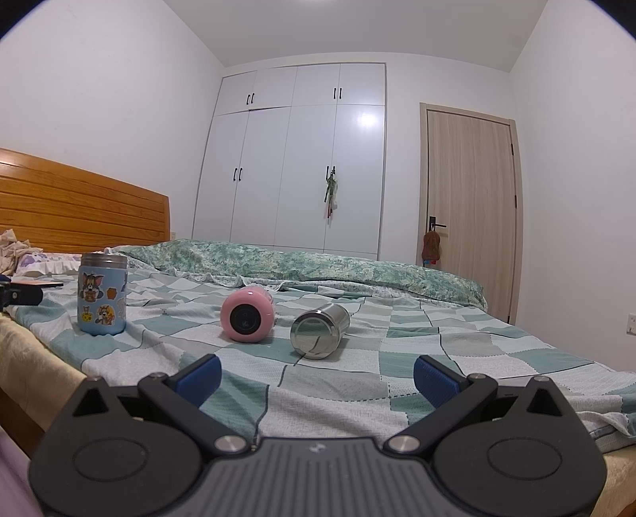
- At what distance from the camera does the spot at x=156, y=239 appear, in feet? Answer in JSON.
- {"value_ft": 7}
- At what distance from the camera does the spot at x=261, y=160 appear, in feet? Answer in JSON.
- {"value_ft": 8}
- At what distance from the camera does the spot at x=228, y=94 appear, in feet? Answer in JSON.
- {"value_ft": 8}
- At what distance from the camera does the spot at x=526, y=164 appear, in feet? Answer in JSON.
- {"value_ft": 6}
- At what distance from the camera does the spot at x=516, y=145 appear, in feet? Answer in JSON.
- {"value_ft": 7}
